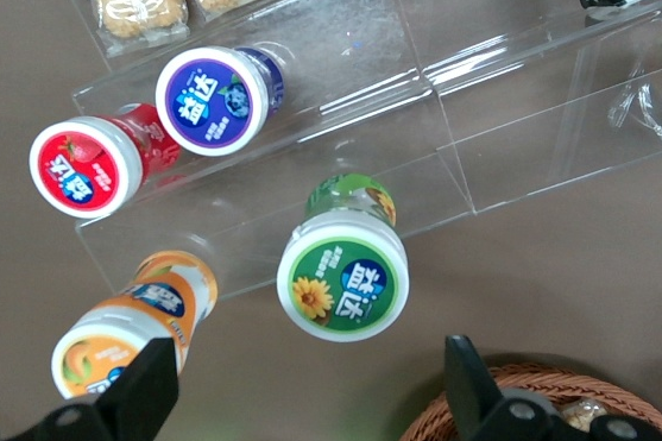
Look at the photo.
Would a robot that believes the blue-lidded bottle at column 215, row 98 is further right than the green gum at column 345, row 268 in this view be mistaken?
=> Yes
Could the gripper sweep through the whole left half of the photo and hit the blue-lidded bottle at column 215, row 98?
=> Yes
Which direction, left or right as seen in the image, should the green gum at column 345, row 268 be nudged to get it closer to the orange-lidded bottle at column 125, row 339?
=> Left
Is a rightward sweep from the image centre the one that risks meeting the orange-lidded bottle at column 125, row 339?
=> No
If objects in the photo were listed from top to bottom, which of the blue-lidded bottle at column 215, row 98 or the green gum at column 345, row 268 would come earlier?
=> The blue-lidded bottle
